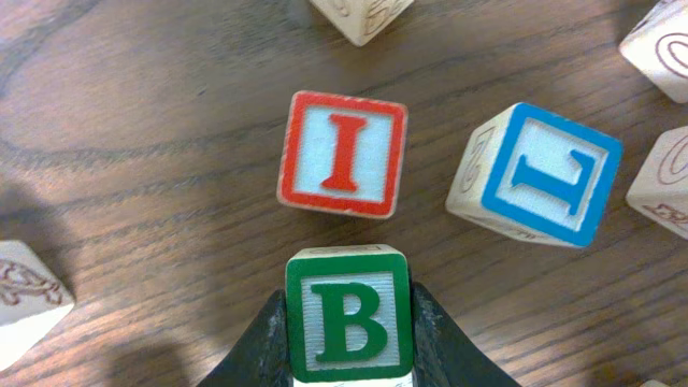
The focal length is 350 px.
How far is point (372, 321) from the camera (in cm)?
8.3
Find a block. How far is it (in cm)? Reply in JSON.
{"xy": [533, 178], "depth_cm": 8.8}
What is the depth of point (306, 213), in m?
0.117
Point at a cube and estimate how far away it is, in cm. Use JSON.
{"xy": [347, 281], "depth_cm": 8.4}
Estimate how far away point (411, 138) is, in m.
0.120
